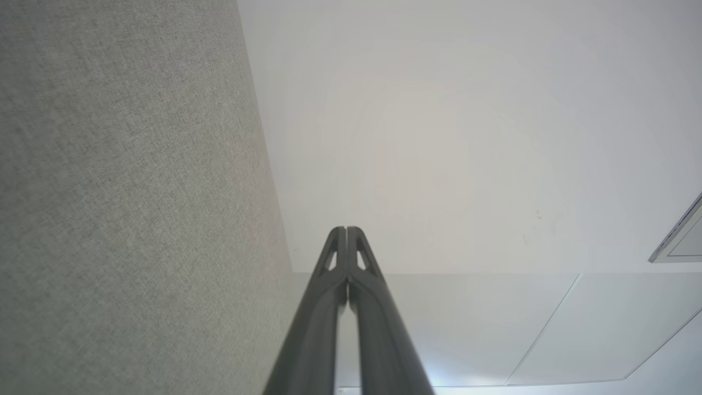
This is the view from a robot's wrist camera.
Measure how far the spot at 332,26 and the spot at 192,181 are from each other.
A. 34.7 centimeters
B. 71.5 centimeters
A

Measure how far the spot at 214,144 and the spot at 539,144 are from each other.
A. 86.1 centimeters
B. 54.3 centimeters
B

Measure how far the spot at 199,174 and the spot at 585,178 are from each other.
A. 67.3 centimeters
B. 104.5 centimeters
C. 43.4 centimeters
A

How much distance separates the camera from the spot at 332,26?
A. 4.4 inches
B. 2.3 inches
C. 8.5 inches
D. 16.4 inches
D

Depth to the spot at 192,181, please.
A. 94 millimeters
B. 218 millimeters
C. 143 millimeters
B

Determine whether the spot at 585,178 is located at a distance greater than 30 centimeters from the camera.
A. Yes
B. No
A

